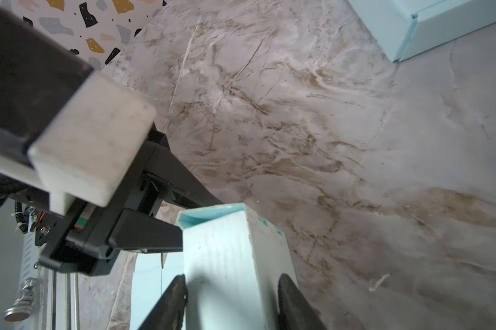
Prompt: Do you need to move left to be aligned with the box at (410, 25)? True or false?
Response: false

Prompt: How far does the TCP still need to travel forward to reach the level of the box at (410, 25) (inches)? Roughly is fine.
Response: 5 in

